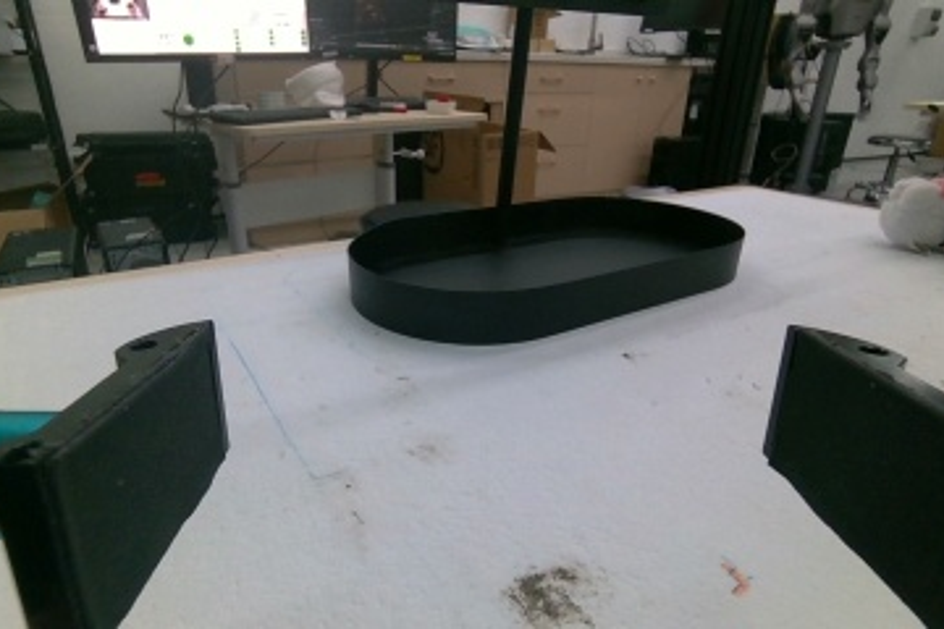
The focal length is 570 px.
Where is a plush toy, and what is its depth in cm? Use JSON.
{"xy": [937, 213], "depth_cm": 44.1}
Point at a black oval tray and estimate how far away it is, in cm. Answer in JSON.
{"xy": [512, 273], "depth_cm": 39.8}
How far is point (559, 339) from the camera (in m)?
0.306
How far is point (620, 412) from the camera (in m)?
0.242
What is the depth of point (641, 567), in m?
0.168
